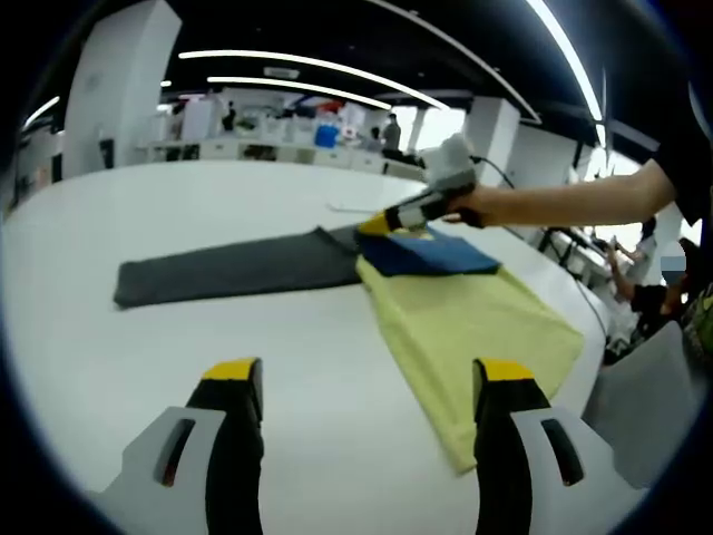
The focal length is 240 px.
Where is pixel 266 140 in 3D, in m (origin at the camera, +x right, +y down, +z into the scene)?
(-0.946, -1.160, 1.915)

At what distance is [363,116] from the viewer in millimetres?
5610

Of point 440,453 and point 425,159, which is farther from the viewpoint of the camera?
point 425,159

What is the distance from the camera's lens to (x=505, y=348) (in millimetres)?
239

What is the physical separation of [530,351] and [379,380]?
21.5cm

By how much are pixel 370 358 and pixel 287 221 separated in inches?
12.12

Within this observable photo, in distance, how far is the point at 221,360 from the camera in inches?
6.08

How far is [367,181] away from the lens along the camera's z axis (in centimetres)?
93.9

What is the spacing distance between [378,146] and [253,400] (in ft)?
14.90

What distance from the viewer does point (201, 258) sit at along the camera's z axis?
0.846 feet

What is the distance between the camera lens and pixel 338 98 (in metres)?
5.30

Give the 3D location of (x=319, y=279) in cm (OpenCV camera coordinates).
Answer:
(-5.6, 2.0, 28.3)

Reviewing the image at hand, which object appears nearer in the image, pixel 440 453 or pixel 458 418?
pixel 440 453

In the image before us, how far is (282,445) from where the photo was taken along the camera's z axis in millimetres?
114

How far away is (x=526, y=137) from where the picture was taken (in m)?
3.71

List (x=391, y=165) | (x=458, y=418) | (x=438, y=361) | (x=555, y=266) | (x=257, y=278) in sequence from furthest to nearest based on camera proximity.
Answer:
(x=391, y=165), (x=555, y=266), (x=257, y=278), (x=438, y=361), (x=458, y=418)

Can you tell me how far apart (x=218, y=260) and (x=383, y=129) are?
16.482ft

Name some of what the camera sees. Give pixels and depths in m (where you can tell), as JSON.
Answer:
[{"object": "long dark grey cloth", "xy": [234, 270], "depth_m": 0.257}, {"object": "white worktop", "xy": [167, 346]}, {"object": "yellow shirt", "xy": [474, 334], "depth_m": 0.253}]
